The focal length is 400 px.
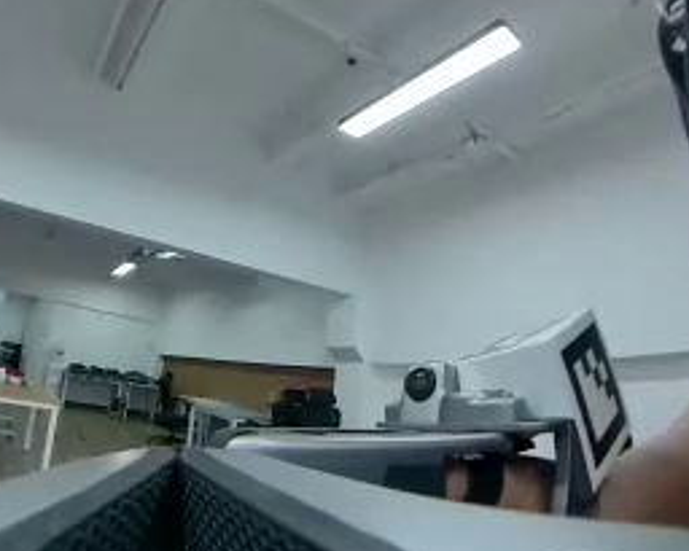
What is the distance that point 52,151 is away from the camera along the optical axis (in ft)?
7.714

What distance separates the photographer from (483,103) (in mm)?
3068

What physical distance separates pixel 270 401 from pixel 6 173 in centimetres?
402.4

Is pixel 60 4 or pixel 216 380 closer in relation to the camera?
pixel 60 4

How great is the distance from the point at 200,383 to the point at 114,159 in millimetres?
4140

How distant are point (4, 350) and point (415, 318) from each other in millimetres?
5177

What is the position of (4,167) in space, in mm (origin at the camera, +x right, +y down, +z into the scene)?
(-2299, -776, 2068)

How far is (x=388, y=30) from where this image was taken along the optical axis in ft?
8.476

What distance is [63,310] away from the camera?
451.8 cm

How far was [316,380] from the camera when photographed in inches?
183.82

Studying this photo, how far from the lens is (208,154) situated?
3343 mm

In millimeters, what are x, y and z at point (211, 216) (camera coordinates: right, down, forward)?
(-1088, -503, 3263)

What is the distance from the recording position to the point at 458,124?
339.0cm

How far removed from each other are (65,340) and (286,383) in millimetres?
3028

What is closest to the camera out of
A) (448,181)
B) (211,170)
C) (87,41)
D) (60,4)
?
(60,4)

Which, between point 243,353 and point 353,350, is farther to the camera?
point 243,353

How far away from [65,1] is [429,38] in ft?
8.367

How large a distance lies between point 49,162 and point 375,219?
3232 mm

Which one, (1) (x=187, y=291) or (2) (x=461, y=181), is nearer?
(2) (x=461, y=181)

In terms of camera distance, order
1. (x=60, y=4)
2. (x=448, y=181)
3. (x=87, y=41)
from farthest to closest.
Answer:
1. (x=448, y=181)
2. (x=87, y=41)
3. (x=60, y=4)

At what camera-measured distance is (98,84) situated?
8.775 feet

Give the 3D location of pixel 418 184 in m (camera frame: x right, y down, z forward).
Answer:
(0.736, -0.870, 4.104)

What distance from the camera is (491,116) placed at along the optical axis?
3.190m
